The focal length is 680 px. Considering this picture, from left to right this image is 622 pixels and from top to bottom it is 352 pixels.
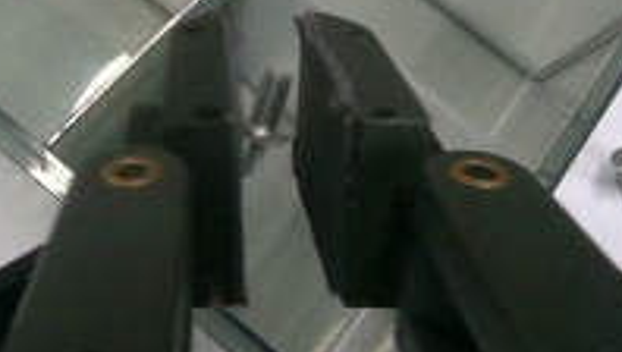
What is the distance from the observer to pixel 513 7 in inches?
6.15

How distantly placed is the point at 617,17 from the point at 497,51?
1.31 inches

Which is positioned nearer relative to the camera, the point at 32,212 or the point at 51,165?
the point at 51,165

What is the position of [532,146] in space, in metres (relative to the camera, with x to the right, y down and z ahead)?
(0.051, -0.007, 0.167)

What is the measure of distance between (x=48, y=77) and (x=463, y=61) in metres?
0.097

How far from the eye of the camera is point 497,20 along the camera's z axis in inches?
6.41

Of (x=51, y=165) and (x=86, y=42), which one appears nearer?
(x=51, y=165)

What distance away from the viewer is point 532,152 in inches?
6.57

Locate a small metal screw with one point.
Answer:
(262, 102)

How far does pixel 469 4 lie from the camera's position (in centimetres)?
16.3

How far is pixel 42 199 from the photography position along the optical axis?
0.437 feet

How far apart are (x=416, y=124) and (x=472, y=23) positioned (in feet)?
0.311

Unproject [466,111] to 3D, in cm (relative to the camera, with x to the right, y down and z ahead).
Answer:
(3.6, -1.5, 16.5)

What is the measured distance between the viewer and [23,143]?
3.75 inches

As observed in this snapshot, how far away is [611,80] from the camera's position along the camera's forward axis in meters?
0.128

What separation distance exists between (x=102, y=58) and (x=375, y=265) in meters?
0.085

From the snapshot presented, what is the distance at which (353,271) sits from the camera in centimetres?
8.9

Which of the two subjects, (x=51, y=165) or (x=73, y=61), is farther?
(x=73, y=61)
